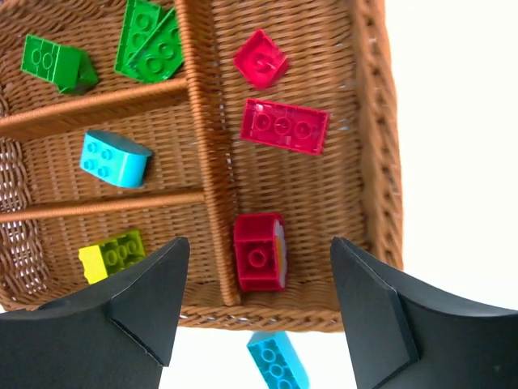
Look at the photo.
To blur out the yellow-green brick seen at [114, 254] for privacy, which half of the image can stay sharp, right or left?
right

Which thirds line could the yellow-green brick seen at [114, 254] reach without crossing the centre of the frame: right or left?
left

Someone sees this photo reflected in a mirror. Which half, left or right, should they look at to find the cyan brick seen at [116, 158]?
right

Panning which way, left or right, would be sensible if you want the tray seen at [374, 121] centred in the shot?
right

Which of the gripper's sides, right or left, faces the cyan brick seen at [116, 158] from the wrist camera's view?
left

